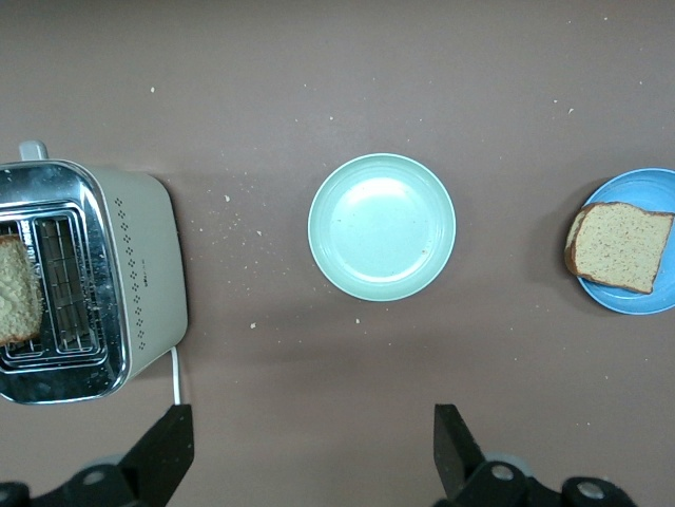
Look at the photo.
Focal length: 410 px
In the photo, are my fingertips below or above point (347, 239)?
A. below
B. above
A
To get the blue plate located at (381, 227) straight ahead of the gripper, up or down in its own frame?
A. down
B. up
B
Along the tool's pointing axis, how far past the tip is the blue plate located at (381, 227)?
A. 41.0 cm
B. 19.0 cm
A
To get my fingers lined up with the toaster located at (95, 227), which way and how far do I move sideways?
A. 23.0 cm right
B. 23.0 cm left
B
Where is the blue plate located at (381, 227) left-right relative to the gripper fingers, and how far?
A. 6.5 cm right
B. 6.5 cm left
A
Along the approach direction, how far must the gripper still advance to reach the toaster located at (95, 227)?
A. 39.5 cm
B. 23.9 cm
B
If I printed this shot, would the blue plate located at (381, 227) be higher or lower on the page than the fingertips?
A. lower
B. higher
B
